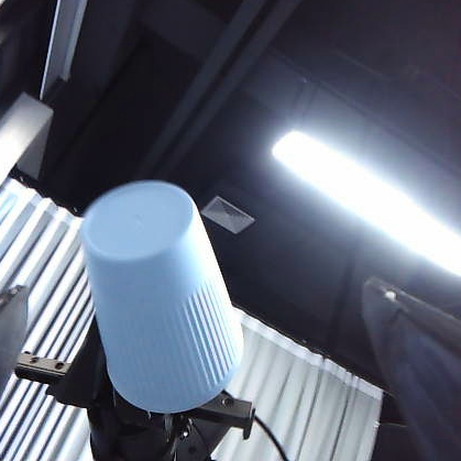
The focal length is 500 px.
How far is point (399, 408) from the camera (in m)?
0.11
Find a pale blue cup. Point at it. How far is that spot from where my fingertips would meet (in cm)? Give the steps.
Where the fingertips would meet: at (195, 298), depth: about 13.3 cm
Pale blue cup: at (169, 328), depth: about 24.4 cm
Forward = object depth - fingertip depth = 24.4 - 13.3 = 11.1 cm
Right of the fingertips: about -1.3 cm
Down from the fingertips: about 3.7 cm
Straight-line distance = sqrt(forward^2 + right^2 + down^2) = sqrt(11.1^2 + (-1.3)^2 + 3.7^2) = 11.8 cm
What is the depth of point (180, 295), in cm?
24.5
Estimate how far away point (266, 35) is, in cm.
263.0
